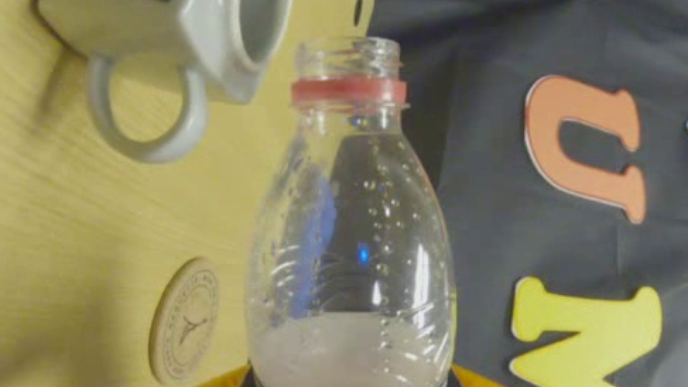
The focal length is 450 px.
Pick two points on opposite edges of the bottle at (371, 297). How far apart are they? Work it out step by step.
Physical size ~ 5.2 cm
Opposite edges: (246, 297), (452, 297)
Apparent size = 452 - 246 = 206 px
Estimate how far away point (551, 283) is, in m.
0.704
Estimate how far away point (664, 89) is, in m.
1.000
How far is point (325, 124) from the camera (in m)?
0.107
